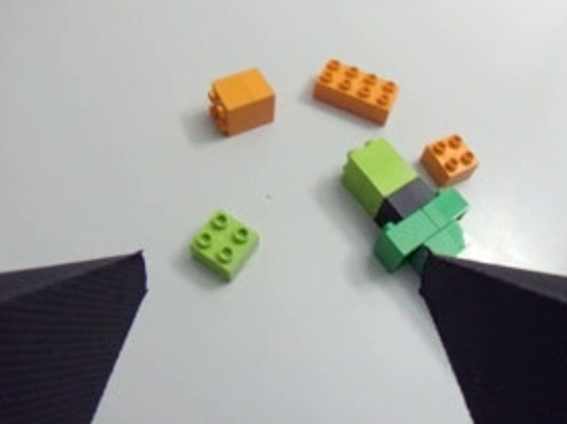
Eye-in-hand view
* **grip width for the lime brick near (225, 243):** 3.3 centimetres
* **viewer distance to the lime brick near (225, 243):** 27.4 centimetres
